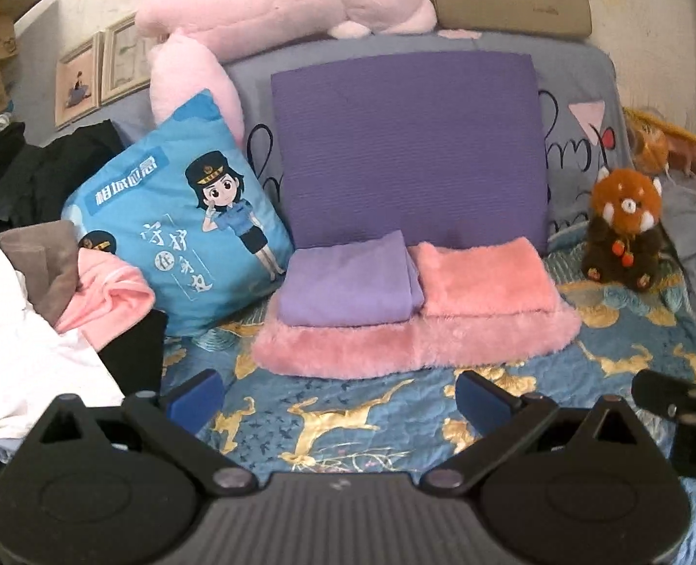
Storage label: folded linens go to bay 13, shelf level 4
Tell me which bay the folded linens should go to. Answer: Bay 13
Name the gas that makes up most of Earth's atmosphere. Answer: Nitrogen
Estimate the camera's range to pixel 261,248. Answer in millimeters. A rough figure will do. Answer: approximately 610 mm
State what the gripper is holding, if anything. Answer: Nothing
I'm wondering how far the folded fluffy pink blanket at 416,341 is from pixel 109,163. Answer in millimeters. A rough figure will do. Answer: approximately 582 mm
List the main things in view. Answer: There are folded purple and pink cloths, a purple panel, a blue cartoon pillow, a red panda plush, pink plush items, picture frames and a pile of clothes.
I need the actual distance from pixel 392,62 to pixel 180,199, not the on-screen one. Answer in millimeters. A rough figure will do. Answer: approximately 427 mm
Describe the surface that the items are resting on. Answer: The items rest on a couch or bed covered with a blue fabric patterned with golden animals.
checking depth order, the folded fluffy pink blanket at 416,341 or pixel 194,42 nearer the camera? Answer: the folded fluffy pink blanket at 416,341
